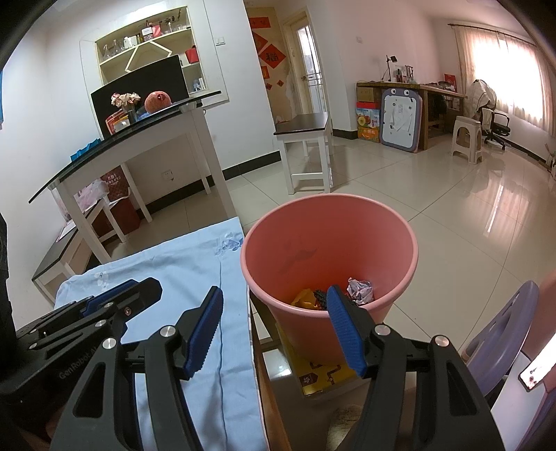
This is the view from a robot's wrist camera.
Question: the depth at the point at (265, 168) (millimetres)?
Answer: Approximately 2003 millimetres.

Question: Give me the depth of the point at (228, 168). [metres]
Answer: 1.923 metres.

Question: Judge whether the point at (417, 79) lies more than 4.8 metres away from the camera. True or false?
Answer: False.

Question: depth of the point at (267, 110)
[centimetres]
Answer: It's about 180.3 centimetres away.

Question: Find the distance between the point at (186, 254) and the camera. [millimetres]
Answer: I'd estimate 338 millimetres.

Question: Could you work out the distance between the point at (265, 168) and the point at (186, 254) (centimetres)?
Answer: It comes to 179.9 centimetres.

